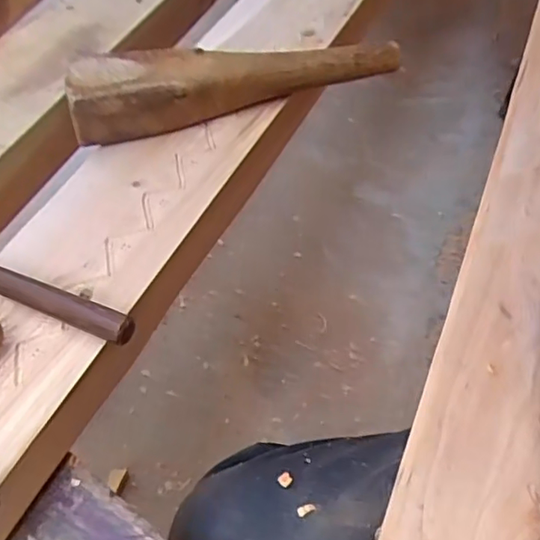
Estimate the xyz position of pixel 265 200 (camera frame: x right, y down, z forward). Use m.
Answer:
(-0.011, -0.153, 1.224)

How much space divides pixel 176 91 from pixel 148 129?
0.122 feet

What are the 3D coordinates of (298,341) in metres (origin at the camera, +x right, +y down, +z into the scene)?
(0.053, 0.132, 1.040)

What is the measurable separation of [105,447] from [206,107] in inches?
25.61

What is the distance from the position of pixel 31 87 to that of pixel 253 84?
0.195 metres

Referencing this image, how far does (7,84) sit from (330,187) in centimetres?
87.9

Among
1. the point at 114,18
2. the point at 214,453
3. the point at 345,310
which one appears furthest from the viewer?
the point at 345,310

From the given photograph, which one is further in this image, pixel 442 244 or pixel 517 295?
pixel 442 244

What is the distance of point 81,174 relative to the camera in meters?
0.415

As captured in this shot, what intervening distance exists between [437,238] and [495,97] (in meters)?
0.698

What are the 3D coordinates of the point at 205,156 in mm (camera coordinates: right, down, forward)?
(-50, -88, 436)

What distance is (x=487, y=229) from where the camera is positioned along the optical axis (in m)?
0.411

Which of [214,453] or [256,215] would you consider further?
[256,215]

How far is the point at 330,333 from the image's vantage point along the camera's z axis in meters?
1.048

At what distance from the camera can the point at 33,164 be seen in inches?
16.63

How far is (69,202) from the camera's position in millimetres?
397

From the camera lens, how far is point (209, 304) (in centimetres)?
109.8

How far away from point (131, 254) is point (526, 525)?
0.278m

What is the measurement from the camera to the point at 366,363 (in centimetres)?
100.8

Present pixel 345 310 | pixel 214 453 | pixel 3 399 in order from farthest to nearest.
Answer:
pixel 345 310 → pixel 214 453 → pixel 3 399

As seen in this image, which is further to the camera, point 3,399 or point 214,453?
point 214,453

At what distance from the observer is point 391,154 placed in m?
1.368

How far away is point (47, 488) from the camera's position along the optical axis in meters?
0.333
